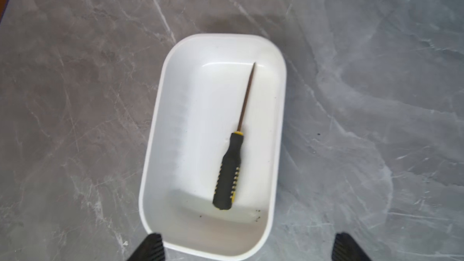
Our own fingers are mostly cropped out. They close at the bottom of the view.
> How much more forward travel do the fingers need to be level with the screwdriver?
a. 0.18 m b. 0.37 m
a.
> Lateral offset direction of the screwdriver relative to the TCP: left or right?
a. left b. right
a.
